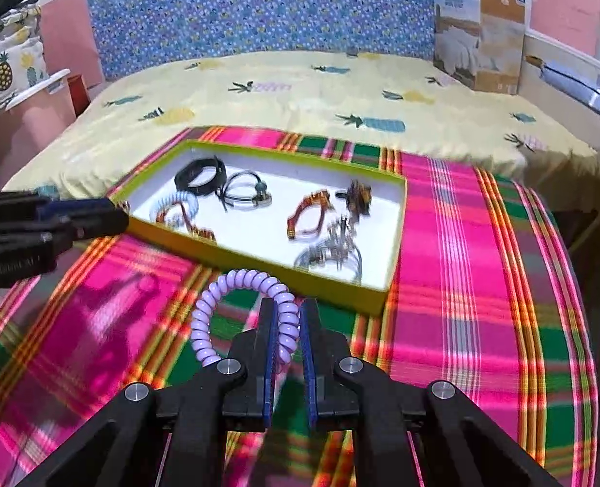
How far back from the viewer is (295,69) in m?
1.042

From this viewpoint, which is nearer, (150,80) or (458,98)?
(458,98)

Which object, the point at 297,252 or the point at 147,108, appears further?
the point at 147,108

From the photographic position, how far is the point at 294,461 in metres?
0.144

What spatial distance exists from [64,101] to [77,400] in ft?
4.021

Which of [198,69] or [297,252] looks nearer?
[297,252]

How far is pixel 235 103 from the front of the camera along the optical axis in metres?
0.744

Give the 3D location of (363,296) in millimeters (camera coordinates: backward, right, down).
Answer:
(-204, 45, 37)

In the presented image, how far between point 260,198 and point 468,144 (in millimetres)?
560

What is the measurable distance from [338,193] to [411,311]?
15.2 cm

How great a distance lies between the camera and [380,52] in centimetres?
125.1

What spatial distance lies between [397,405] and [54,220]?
0.597 ft

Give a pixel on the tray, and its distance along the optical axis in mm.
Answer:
[327, 291], 214 mm

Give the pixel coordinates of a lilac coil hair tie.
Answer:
(205, 318)

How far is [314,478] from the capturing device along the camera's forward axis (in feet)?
0.446

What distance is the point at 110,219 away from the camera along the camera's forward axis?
16.4 cm

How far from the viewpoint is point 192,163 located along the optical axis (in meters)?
0.339

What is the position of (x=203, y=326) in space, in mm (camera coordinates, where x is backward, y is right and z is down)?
(-134, -46, 40)

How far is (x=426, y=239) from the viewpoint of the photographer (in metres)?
0.274
